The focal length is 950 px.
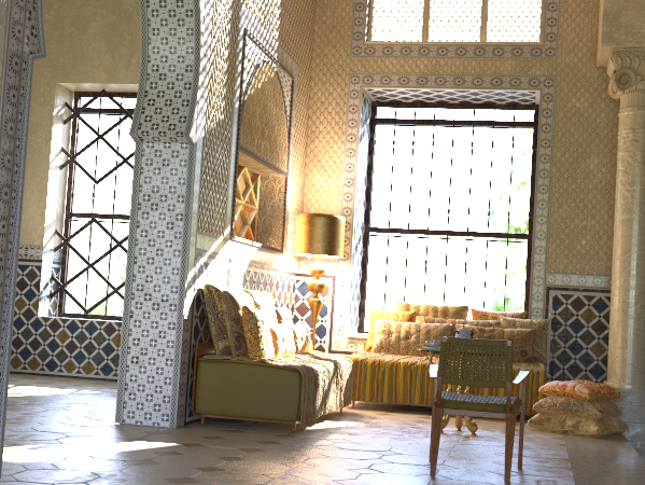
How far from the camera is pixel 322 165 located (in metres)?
15.4

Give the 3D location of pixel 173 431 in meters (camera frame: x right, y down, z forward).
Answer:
(-1.56, 2.00, 10.08)

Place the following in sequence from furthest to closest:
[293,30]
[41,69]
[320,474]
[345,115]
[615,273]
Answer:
[41,69] > [345,115] > [293,30] > [615,273] > [320,474]

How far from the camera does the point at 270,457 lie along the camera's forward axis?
8.70m

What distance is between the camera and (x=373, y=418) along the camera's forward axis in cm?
1241

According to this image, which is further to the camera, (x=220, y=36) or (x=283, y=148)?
(x=283, y=148)

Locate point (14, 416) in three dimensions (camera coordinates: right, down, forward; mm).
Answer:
(-3384, 1916, 10590)

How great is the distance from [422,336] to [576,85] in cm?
455

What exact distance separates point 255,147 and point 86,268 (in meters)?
5.22

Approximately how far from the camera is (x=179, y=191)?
1052cm

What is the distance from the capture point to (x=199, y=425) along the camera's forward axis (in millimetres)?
10757

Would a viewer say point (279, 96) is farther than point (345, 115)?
No

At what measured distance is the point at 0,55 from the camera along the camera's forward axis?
22.4 feet

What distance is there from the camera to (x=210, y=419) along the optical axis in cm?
1132

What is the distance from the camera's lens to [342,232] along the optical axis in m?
14.3

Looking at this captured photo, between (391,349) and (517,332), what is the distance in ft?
6.12

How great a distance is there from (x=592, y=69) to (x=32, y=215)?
9.52 m

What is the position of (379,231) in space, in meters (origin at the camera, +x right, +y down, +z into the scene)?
(0.97, -0.19, 16.05)

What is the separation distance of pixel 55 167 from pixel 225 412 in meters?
7.67

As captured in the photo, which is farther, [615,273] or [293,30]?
[293,30]

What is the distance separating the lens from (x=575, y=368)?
46.7 ft

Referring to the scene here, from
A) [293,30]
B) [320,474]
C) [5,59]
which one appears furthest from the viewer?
[293,30]

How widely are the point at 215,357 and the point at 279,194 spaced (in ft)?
13.5
